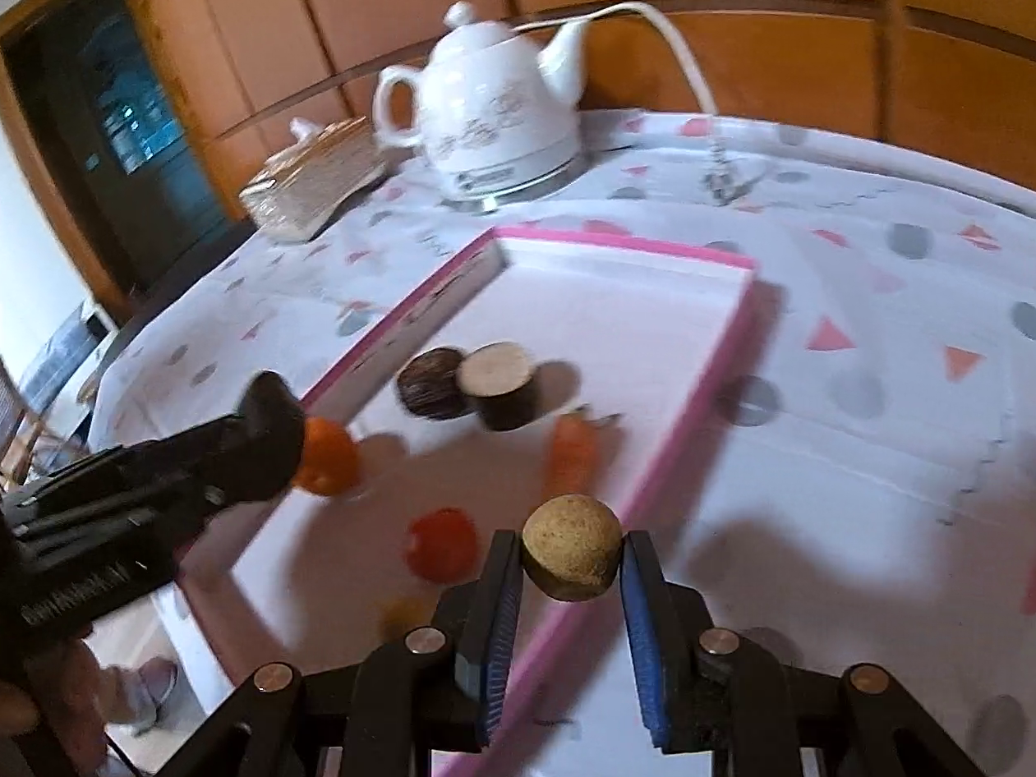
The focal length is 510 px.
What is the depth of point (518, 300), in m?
0.316
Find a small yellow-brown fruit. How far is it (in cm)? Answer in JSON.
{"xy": [573, 534], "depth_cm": 11.1}
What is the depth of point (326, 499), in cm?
23.7
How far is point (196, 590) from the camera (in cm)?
19.5
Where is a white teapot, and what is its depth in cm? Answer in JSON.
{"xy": [496, 126], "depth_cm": 38.1}
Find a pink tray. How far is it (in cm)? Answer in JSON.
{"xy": [628, 327], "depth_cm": 27.4}
